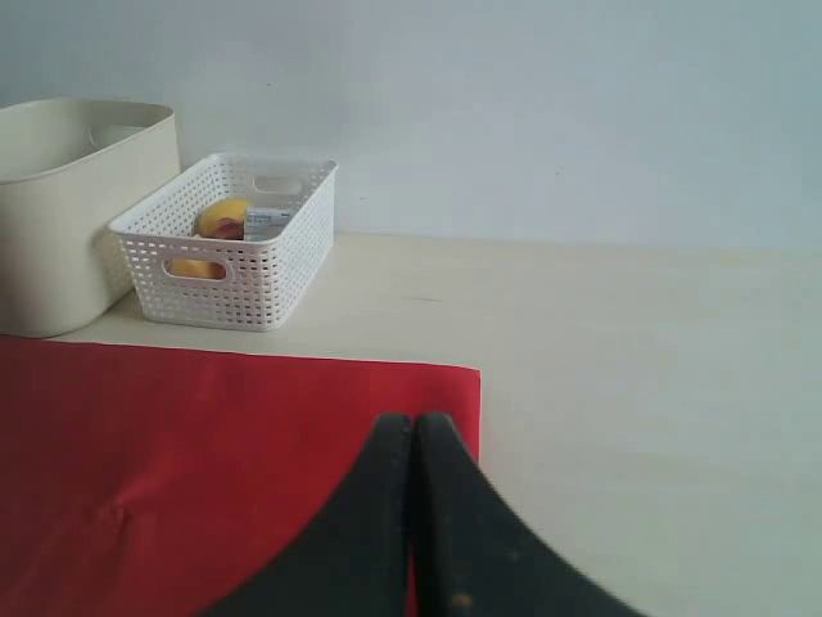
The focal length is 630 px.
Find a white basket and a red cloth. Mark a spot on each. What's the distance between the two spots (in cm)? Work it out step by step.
White basket: pixel (270, 273), depth ≈ 51.9 cm
Red cloth: pixel (161, 469), depth ≈ 39.5 cm
Offset across the image ≈ 13.0 cm
Depth offset = 51.9 − 39.5 = 12.4 cm
Total distance = √(offset across the image² + depth offset²) = √(13.0² + 12.4²) = 18.0 cm
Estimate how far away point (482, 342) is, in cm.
53.5
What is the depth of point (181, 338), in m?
0.54
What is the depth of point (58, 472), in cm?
39.4
